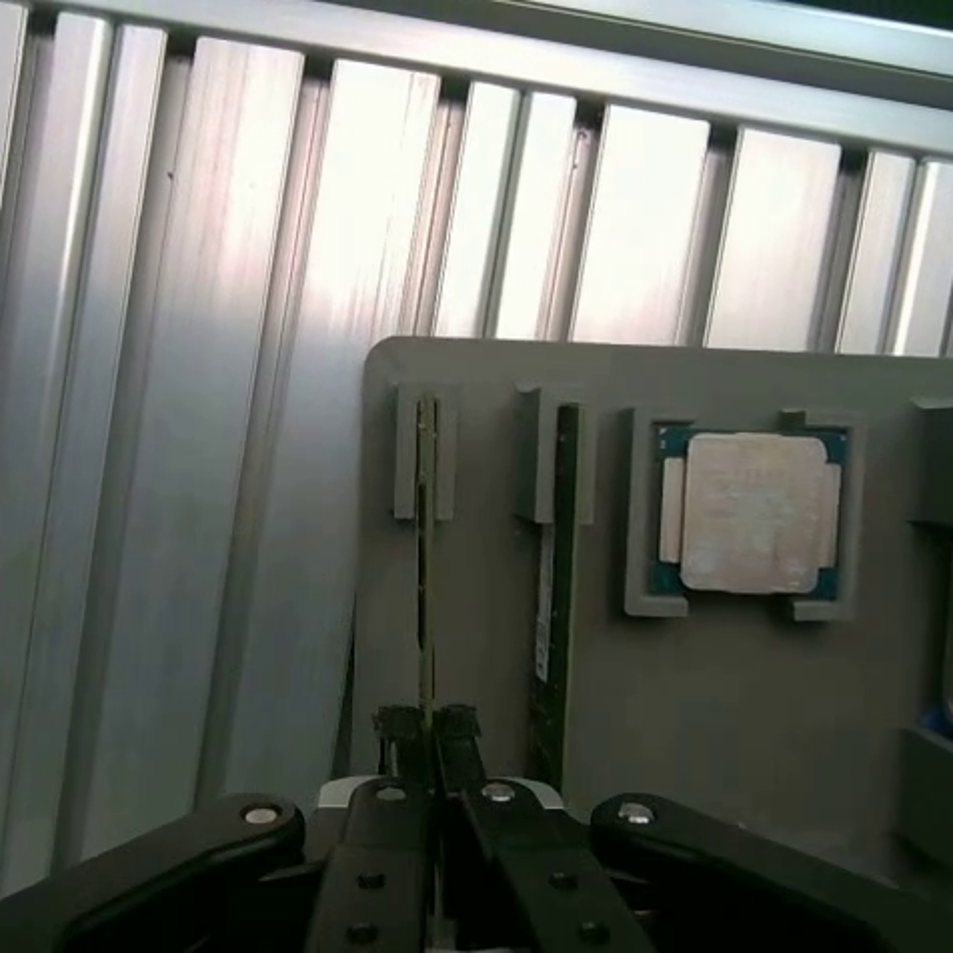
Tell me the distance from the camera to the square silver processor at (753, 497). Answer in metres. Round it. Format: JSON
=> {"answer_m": 0.21}
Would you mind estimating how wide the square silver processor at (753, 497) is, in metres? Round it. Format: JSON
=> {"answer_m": 0.05}
